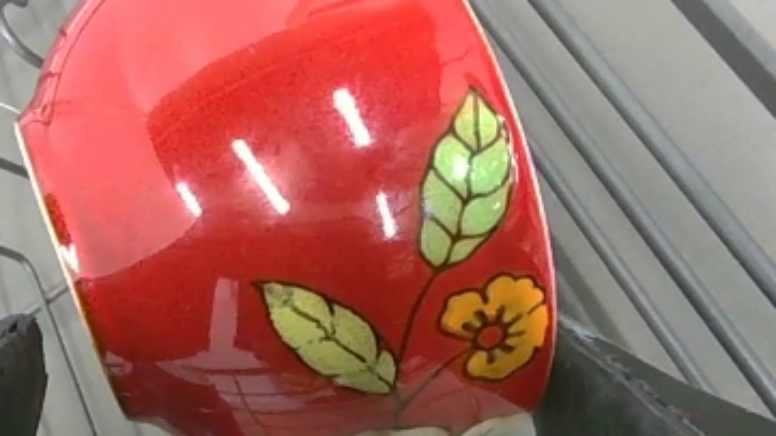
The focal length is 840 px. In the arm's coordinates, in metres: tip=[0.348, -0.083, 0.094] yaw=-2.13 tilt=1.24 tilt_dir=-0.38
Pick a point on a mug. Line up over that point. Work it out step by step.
Mug: pixel (271, 138)
Where the gripper would land: (280, 334)
Offset right in the picture ≈ 0.025 m
Offset up in the picture ≈ 0.012 m
Picture right, in the arm's axes = (cos(yaw), sin(yaw)) = (cos(-2.13), sin(-2.13)) = (-0.531, -0.848)
Picture up, in the arm's axes = (-sin(yaw), cos(yaw)) = (0.848, -0.531)
Move = offset right · picture right + offset up · picture up = 0.025 · (-0.531, -0.848) + 0.012 · (0.848, -0.531) = (-0.003, -0.028) m
Goal = tip + move = (0.348, -0.083) + (-0.003, -0.028) = (0.345, -0.111) m
Length of the move = √((-0.003)² + (-0.028)²) = 0.028 m
Lined up already (within 0.02 m)? 0.028 ≥ 0.02, so no
